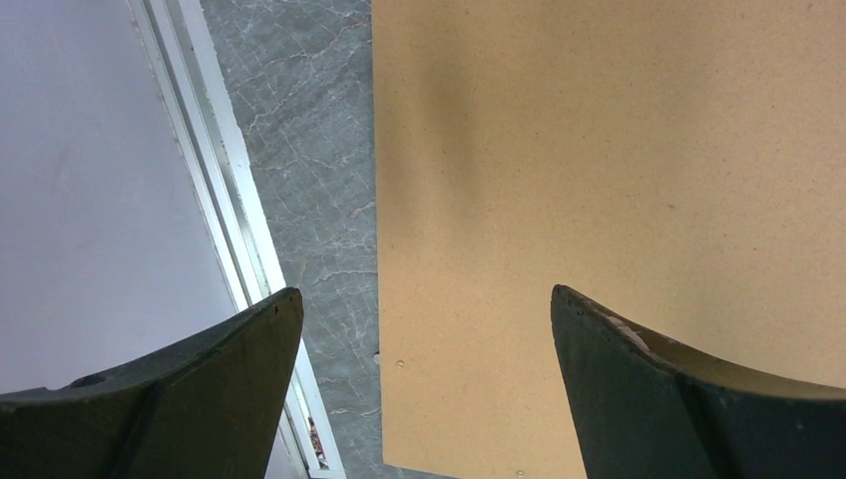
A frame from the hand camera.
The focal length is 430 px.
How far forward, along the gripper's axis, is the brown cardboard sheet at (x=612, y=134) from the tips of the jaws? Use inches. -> 3.6 inches
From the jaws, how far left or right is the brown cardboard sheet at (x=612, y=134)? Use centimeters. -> 9.1 centimeters right
